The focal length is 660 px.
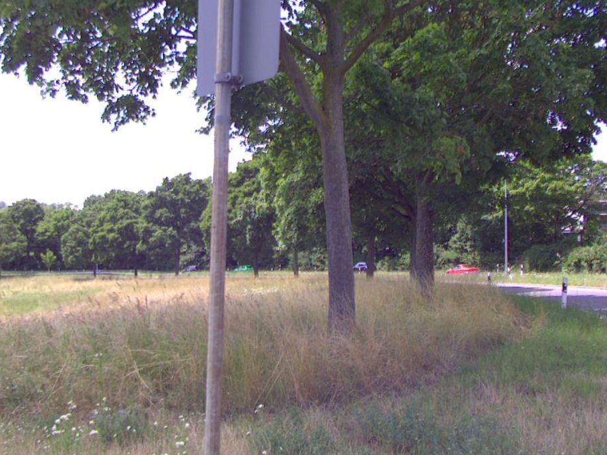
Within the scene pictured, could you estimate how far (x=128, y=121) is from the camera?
13032 mm

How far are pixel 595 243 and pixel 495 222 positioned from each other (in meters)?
10.7

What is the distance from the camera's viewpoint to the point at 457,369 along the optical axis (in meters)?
8.65

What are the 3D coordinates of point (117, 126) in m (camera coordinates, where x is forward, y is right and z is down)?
(12.55, -3.60, -1.87)

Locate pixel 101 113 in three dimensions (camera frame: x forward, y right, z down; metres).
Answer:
(12.25, -3.81, -2.07)

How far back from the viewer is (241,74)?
2.57 metres

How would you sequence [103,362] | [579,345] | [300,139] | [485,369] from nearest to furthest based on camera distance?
[103,362] < [485,369] < [579,345] < [300,139]

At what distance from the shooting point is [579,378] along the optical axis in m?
7.51

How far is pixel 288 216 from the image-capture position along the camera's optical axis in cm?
2925

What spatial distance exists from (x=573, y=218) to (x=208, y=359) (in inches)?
2685

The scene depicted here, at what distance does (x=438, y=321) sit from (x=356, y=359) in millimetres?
4199

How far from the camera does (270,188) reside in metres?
33.9

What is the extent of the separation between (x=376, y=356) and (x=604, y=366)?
3.07 metres

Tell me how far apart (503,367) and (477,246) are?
226 ft

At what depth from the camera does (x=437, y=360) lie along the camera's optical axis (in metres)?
8.59

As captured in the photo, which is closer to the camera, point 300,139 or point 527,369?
point 527,369

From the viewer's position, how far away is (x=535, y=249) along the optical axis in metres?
67.2

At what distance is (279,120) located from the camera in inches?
525

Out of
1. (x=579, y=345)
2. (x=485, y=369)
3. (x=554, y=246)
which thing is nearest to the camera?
(x=485, y=369)

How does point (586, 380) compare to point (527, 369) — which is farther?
point (527, 369)

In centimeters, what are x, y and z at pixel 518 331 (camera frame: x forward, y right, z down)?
(1298, 400, 189)

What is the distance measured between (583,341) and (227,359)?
7.45m

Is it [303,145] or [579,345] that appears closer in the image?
[579,345]
